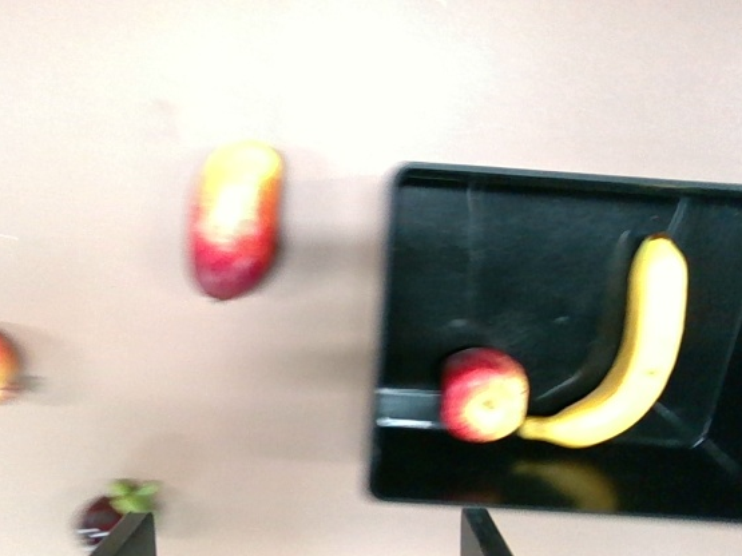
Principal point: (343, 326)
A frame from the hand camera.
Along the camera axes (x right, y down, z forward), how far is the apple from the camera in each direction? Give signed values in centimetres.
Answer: (10.8, 5.4, 40.0)
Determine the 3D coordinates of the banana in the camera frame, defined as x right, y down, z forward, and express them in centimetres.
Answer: (23.3, 1.7, 40.6)
